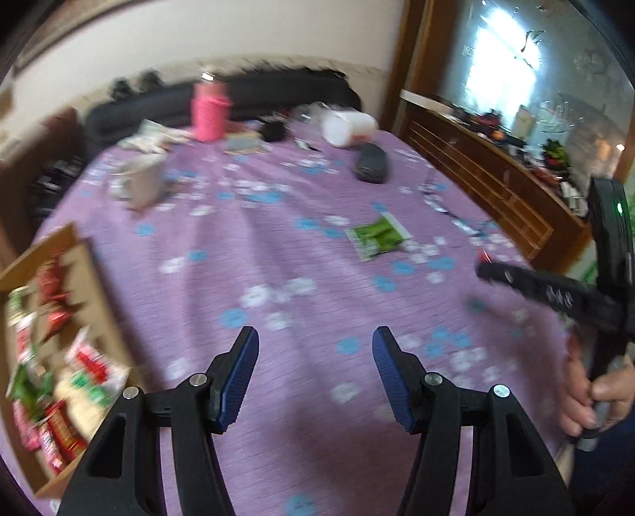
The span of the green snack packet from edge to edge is 4.1 centimeters.
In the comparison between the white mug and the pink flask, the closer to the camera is the white mug.
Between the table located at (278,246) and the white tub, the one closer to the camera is the table.
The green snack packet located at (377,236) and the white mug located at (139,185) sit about 33.4 centimeters from each other.
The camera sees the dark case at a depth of 41.4 centimeters.
